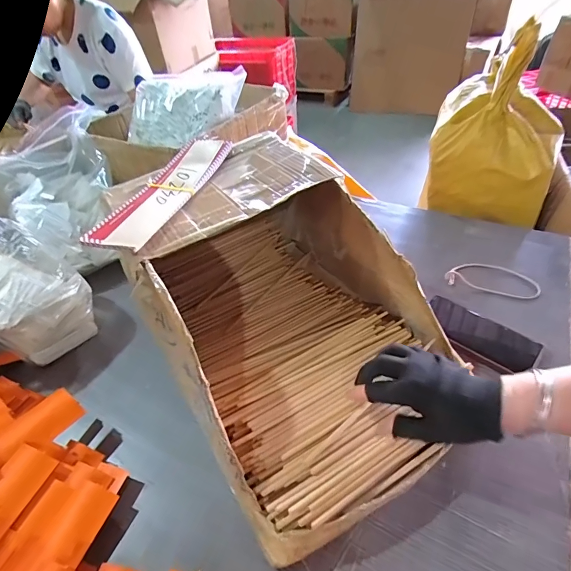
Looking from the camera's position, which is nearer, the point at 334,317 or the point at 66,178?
the point at 334,317

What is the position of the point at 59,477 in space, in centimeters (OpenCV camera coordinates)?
(-24.8, 21.1, 39.3)

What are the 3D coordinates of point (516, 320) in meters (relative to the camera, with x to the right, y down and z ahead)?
(0.365, 0.055, 0.564)

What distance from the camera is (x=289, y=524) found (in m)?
0.34

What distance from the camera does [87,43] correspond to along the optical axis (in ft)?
3.69

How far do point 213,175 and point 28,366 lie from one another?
41.1 centimetres

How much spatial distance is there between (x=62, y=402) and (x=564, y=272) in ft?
2.68

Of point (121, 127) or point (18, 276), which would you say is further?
point (121, 127)

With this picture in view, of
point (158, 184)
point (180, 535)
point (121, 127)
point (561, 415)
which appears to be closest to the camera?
point (561, 415)

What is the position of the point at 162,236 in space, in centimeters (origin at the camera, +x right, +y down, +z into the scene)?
(-14.3, -5.7, 41.6)

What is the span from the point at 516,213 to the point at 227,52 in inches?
77.92

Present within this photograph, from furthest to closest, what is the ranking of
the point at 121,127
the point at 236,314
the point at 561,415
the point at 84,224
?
the point at 121,127 > the point at 84,224 > the point at 236,314 > the point at 561,415

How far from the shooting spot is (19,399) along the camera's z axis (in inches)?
18.96

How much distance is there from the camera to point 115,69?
1.17m

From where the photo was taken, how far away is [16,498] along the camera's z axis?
1.208 feet

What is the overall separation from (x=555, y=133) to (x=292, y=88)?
6.636ft

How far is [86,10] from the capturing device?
3.558 feet

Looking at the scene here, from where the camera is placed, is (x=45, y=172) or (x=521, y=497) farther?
(x=45, y=172)

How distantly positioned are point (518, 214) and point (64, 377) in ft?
3.27

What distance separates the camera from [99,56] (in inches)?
44.95

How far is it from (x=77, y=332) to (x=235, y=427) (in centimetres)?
33.4

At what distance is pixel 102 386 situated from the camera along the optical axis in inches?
20.51

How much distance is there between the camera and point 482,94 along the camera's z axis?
0.83 metres
